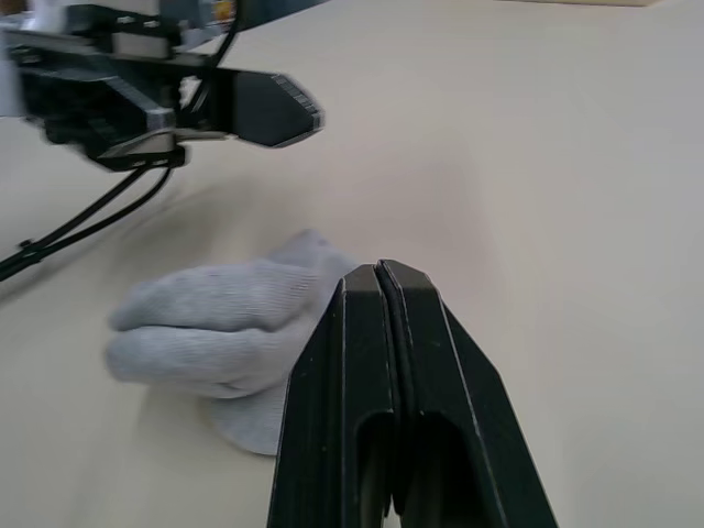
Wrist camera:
Tell me the distance from the viewpoint to the socks at (221, 331).
[A] 0.07 metres
[B] 0.14 metres
[C] 0.28 metres
[D] 0.03 metres
-> [B]
Where along the depth axis is the spot at pixel (348, 252), counting from the camera?
[A] 0.05 metres
[B] 0.09 metres
[C] 0.24 metres
[D] 0.15 metres
-> [C]
Estimate the distance from the camera to the spot at pixel (118, 88).
[A] 0.28 metres
[B] 0.94 metres
[C] 0.51 metres
[D] 0.16 metres
-> [D]
What's the distance to the spot at pixel (372, 347) from the camera position?
[A] 0.06 metres
[B] 0.03 metres
-> [A]
What's the z-distance of the spot at pixel (231, 325) from the camera?
[A] 0.22 metres
[B] 0.35 metres
[C] 0.14 metres
[D] 0.08 metres
-> [C]
Distance of the spot at pixel (50, 237) from the lens?
[A] 0.29 metres
[B] 0.03 metres
[C] 0.13 metres
[D] 0.06 metres
-> [A]
